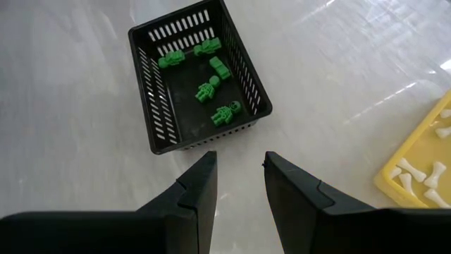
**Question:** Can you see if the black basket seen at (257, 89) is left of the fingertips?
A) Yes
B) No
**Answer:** B) No

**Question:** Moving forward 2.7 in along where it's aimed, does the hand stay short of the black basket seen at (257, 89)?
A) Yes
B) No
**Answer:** A) Yes

